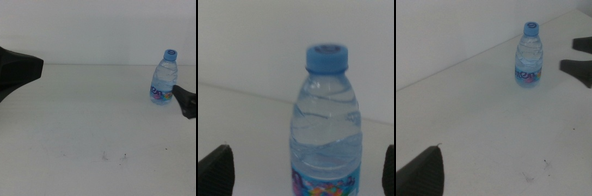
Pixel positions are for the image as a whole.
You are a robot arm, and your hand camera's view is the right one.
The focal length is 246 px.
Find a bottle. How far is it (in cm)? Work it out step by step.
Location: (529, 54)
Endpoints: (515, 53), (542, 53)
Size in pixels = 542 − 515 = 27 px
Physical size ≈ 6.2 cm
Distance from the camera = focal length × physical size ÷ size in pixels = 246 × 6.2 ÷ 27 = 56.5 cm
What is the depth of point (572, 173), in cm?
47.4
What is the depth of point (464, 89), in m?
0.620
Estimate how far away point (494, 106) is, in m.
0.583
